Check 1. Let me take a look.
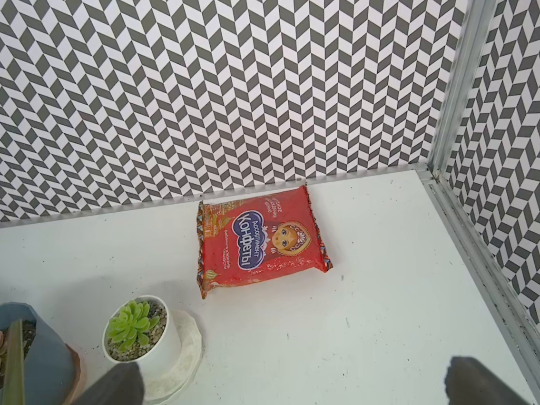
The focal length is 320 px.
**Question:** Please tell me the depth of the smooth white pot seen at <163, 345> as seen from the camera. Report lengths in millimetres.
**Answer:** Approximately 445 mm

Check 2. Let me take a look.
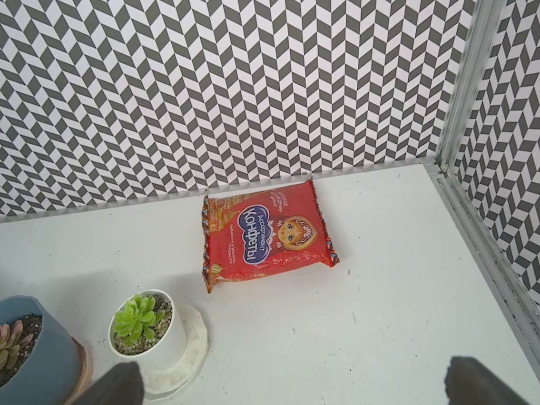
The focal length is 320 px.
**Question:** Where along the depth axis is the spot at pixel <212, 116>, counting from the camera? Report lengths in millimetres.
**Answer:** Approximately 615 mm

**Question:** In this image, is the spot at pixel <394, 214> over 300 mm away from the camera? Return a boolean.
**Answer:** True

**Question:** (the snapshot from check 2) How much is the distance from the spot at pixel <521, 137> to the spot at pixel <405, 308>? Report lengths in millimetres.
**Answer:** Approximately 305 mm

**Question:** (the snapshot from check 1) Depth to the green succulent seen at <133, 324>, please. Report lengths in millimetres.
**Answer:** Approximately 450 mm

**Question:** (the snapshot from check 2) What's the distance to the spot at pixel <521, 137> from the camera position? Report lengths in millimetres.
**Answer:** Approximately 493 mm

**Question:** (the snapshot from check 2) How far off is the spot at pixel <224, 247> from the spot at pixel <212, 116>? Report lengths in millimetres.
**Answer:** Approximately 237 mm

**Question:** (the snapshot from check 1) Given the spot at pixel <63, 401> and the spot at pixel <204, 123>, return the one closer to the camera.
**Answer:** The spot at pixel <63, 401>

